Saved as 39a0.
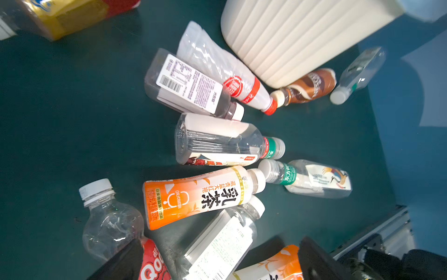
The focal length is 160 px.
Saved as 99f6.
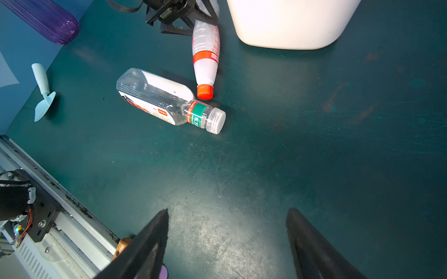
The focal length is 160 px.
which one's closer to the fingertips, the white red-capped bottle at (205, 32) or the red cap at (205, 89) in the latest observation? red cap
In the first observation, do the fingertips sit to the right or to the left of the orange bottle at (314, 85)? left
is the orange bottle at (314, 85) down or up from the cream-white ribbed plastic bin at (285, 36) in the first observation down
